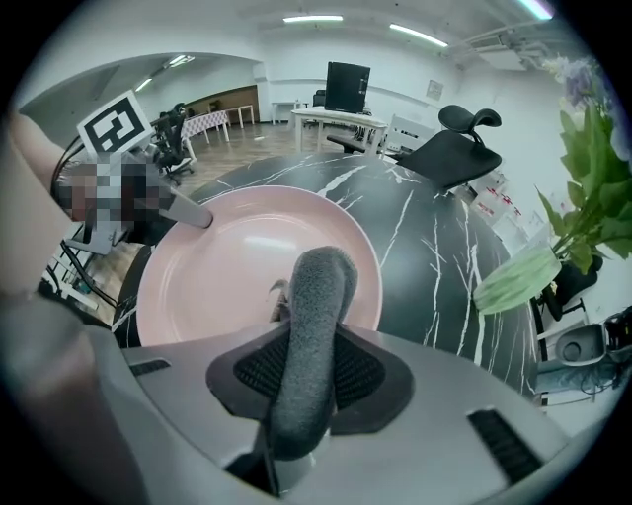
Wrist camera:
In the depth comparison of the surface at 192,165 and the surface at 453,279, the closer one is the surface at 453,279.
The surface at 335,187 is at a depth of 27.1 cm.
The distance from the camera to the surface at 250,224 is 19.7 cm.
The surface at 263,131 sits 336.0 cm from the camera.
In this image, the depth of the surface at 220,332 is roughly 11.7 cm.
